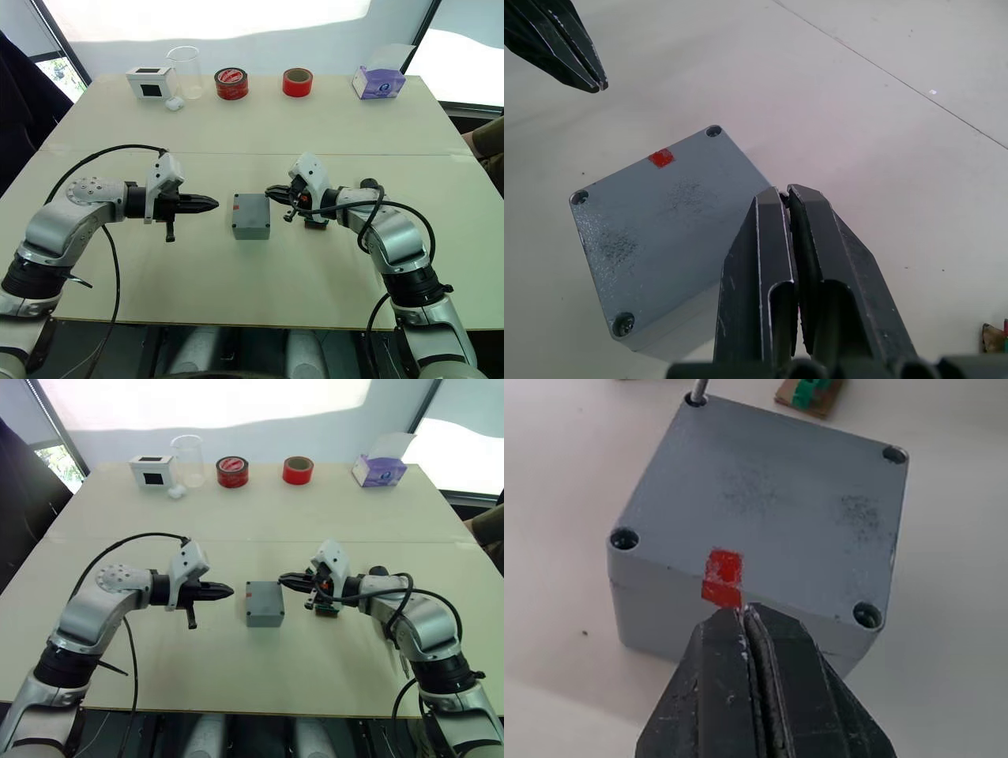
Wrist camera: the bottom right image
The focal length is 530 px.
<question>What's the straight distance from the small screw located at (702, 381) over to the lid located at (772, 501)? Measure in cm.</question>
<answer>4.9cm</answer>
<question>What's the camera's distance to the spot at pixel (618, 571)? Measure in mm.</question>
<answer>140mm</answer>
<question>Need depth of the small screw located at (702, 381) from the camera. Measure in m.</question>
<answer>0.169m</answer>
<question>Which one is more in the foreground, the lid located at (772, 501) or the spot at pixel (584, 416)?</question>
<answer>the lid located at (772, 501)</answer>
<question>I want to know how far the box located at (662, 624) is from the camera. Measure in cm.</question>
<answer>15.8cm</answer>
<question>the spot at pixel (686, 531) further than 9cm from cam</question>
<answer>yep</answer>
